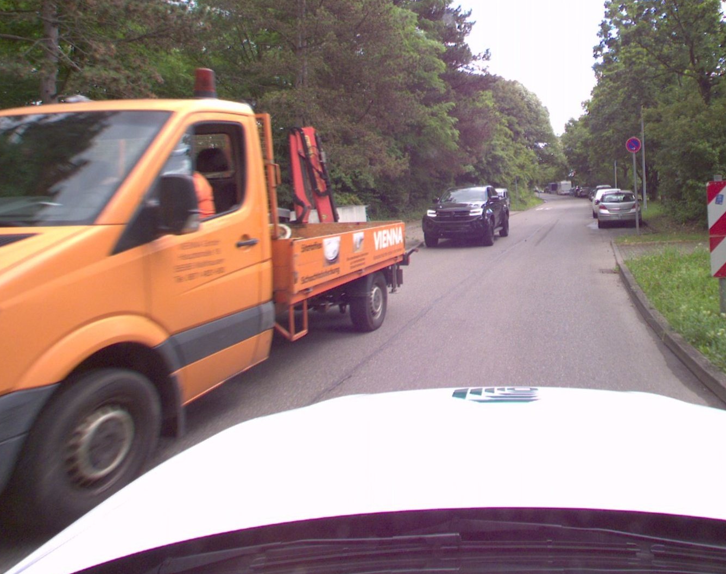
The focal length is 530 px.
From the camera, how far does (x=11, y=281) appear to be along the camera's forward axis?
114 inches

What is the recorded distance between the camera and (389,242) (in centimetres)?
644

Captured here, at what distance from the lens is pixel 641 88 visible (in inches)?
690

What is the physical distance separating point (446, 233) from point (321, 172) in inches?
312

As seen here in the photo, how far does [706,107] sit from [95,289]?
15624 millimetres

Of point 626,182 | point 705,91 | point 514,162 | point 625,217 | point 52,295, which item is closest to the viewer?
point 52,295

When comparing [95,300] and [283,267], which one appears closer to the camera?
[95,300]

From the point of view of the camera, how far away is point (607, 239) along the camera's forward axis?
47.8 feet

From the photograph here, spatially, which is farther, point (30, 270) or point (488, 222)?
point (488, 222)

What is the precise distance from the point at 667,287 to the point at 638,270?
230 cm

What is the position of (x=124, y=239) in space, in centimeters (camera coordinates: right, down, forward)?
(-123, -28, 320)

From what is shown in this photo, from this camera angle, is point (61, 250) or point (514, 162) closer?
point (61, 250)

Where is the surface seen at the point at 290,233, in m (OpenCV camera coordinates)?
(-0.56, -0.46, 4.67)

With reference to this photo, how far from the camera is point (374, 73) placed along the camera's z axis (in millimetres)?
15943

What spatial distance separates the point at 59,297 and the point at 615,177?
65.9 m

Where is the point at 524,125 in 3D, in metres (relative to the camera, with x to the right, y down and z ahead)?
(22.70, -22.34, 69.88)

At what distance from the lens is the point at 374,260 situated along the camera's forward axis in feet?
19.7

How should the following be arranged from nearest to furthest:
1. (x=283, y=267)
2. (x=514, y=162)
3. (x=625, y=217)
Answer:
1. (x=283, y=267)
2. (x=625, y=217)
3. (x=514, y=162)

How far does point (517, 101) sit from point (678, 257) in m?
65.1

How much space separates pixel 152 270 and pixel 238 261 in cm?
72

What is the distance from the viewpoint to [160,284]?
11.1ft

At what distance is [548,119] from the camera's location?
71502mm

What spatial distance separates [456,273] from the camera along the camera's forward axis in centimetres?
1004
